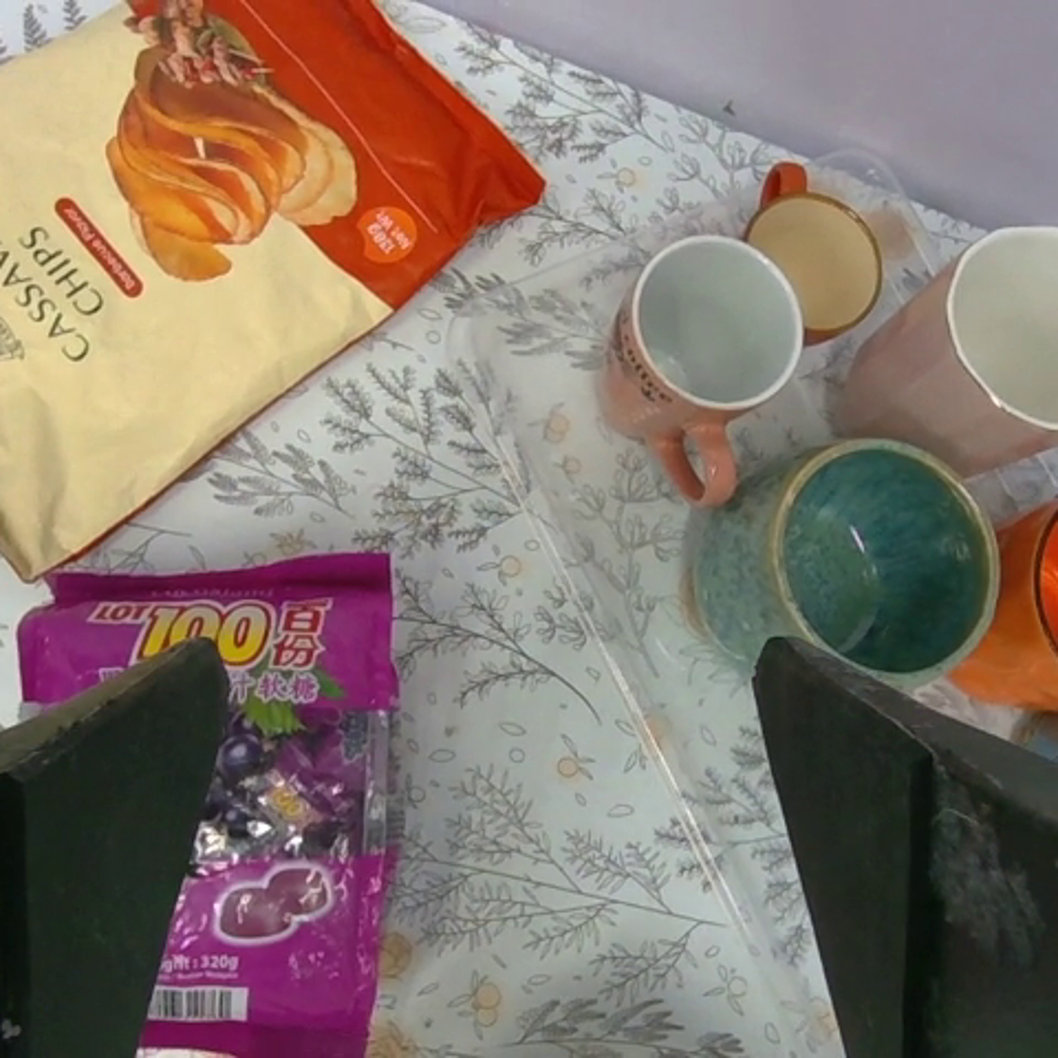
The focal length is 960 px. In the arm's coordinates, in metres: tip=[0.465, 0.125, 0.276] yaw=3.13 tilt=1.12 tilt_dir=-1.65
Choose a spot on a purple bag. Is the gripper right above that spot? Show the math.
Purple bag: at (274, 942)
Where the gripper would land: (410, 732)
Offset right in the picture ≈ -0.048 m
Offset up in the picture ≈ -0.073 m
Picture right, in the arm's axes = (cos(yaw), sin(yaw)) = (cos(3.13), sin(3.13)) = (-1.000, 0.012)
Picture up, in the arm's axes = (-sin(yaw), cos(yaw)) = (-0.012, -1.000)
Move = offset right × picture right + offset up × picture up = -0.048 × (-1.000, 0.012) + (-0.073) × (-0.012, -1.000) = (0.049, 0.072) m
Target = tip + move = (0.465, 0.125) + (0.049, 0.072) = (0.514, 0.197) m
Length of the move = √(0.049² + 0.072²) = 0.087 m
Lined up (within 0.02 m)? 0.087 ≥ 0.02, so no
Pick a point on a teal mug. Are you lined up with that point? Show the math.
Teal mug: at (845, 556)
Where the gripper would land: (410, 732)
Offset right in the picture ≈ 0.194 m
Offset up in the picture ≈ 0.076 m
Picture right, in the arm's axes = (cos(yaw), sin(yaw)) = (cos(3.13), sin(3.13)) = (-1.000, 0.012)
Picture up, in the arm's axes = (-sin(yaw), cos(yaw)) = (-0.012, -1.000)
Move = offset right × picture right + offset up × picture up = 0.194 × (-1.000, 0.012) + 0.076 × (-0.012, -1.000) = (-0.195, -0.074) m
Target = tip + move = (0.465, 0.125) + (-0.195, -0.074) = (0.270, 0.051) m
Length of the move = √((-0.195)² + (-0.074)²) = 0.209 m
Lined up (within 0.02 m)? 0.209 ≥ 0.02, so no
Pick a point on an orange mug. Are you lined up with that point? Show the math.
Orange mug: at (812, 232)
Where the gripper would land: (410, 732)
Offset right in the picture ≈ 0.168 m
Offset up in the picture ≈ 0.209 m
Picture right, in the arm's axes = (cos(yaw), sin(yaw)) = (cos(3.13), sin(3.13)) = (-1.000, 0.012)
Picture up, in the arm's axes = (-sin(yaw), cos(yaw)) = (-0.012, -1.000)
Move = offset right × picture right + offset up × picture up = 0.168 × (-1.000, 0.012) + 0.209 × (-0.012, -1.000) = (-0.171, -0.207) m
Target = tip + move = (0.465, 0.125) + (-0.171, -0.207) = (0.294, -0.082) m
Length of the move = √((-0.171)² + (-0.207)²) = 0.268 m
Lined up (within 0.02 m)? 0.268 ≥ 0.02, so no
